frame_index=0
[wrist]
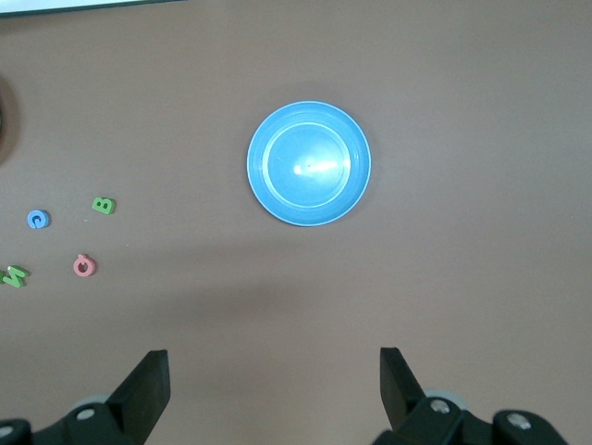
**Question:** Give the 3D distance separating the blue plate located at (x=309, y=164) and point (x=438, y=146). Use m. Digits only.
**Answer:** 0.215

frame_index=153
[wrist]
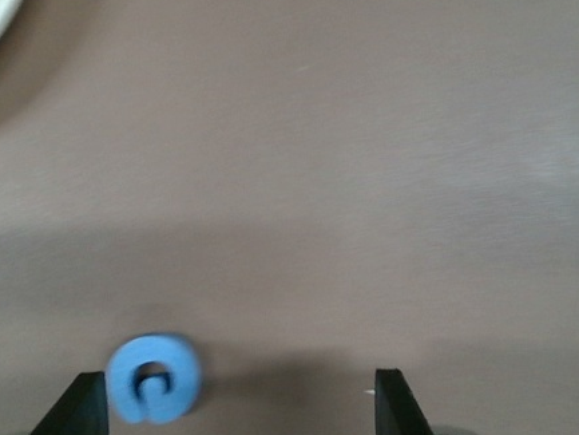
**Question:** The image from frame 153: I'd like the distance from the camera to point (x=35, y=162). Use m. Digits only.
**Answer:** 0.194

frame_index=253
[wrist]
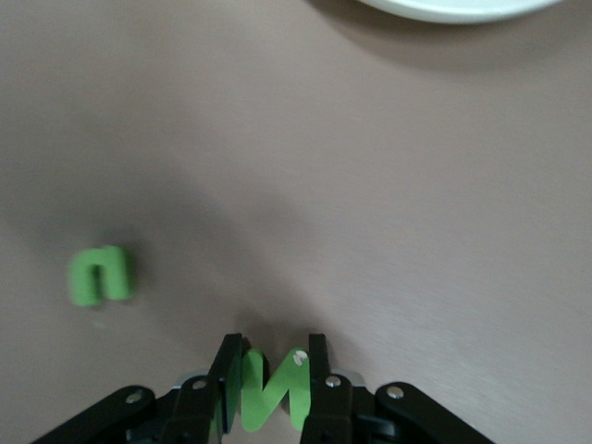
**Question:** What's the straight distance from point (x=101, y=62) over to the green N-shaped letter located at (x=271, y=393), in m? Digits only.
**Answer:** 0.180

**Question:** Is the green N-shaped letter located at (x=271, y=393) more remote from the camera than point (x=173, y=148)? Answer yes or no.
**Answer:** no

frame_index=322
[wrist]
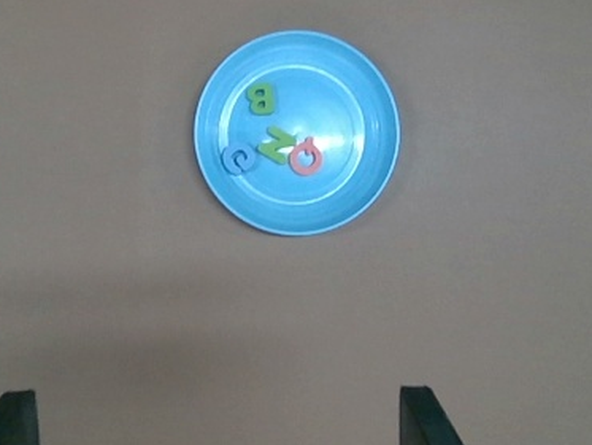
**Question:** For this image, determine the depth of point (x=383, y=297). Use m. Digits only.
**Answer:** 0.625

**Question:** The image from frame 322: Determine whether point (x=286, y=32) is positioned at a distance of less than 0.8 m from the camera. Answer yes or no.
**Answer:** yes

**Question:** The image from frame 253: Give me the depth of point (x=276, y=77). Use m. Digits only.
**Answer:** 0.181

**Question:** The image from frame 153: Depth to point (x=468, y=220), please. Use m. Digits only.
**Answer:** 0.192

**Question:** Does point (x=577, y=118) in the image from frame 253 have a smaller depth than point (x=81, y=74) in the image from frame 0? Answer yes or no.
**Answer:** yes

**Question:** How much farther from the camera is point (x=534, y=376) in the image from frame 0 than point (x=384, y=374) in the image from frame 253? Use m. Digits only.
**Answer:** 0.455

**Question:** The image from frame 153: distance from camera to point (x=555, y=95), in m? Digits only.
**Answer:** 0.192

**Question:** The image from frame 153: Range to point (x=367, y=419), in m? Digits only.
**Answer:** 0.192

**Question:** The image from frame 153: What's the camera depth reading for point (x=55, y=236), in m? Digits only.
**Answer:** 0.194

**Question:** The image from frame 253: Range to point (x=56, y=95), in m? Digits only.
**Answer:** 0.178

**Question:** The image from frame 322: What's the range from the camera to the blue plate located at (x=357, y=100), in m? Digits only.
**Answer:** 0.606

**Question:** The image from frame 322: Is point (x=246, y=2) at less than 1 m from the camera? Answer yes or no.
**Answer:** yes

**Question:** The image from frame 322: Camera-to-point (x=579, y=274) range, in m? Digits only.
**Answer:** 0.637

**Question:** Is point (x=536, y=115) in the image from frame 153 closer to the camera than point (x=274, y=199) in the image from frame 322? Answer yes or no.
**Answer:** yes

